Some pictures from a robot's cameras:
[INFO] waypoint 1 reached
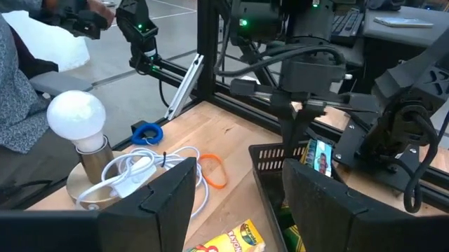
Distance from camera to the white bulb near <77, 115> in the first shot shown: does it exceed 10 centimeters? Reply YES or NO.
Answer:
YES
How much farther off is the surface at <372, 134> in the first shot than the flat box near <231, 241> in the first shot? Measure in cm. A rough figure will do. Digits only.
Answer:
10
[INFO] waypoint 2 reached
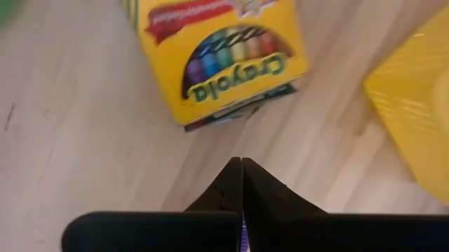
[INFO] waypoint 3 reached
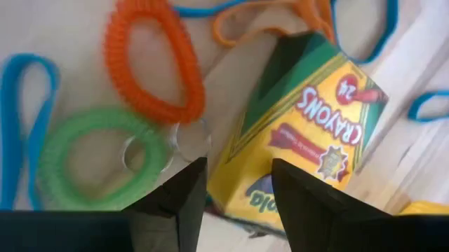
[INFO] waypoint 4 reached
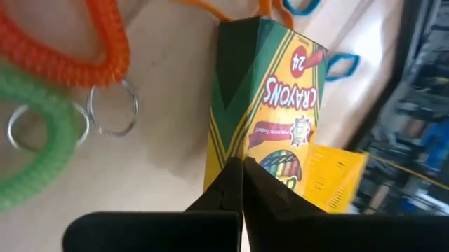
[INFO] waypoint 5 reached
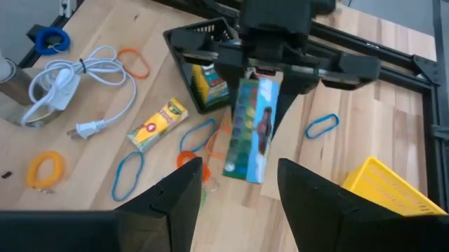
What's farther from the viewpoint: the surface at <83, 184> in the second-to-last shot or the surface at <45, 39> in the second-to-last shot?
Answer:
surface at <83, 184> in the second-to-last shot
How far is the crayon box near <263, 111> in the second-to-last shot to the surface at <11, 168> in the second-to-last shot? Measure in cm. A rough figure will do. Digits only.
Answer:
10
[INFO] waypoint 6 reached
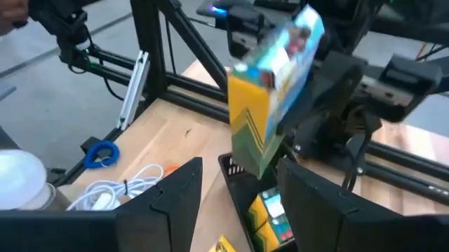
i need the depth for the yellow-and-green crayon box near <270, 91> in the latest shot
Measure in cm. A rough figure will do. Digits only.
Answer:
12
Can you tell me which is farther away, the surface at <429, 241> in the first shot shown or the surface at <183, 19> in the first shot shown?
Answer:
surface at <183, 19> in the first shot shown
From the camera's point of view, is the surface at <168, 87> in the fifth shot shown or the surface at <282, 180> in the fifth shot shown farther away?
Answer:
surface at <168, 87> in the fifth shot shown
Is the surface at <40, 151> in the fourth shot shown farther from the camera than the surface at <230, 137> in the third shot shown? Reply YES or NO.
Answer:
NO
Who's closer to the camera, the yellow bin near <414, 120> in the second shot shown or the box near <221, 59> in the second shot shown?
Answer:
box
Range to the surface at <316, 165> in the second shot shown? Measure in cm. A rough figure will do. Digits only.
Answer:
17
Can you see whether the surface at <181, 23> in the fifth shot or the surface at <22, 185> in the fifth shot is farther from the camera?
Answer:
surface at <181, 23> in the fifth shot
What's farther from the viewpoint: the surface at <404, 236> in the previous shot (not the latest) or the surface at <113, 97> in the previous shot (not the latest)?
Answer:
surface at <113, 97> in the previous shot (not the latest)
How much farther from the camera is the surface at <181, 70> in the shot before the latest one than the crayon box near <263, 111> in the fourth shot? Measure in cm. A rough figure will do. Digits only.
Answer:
29
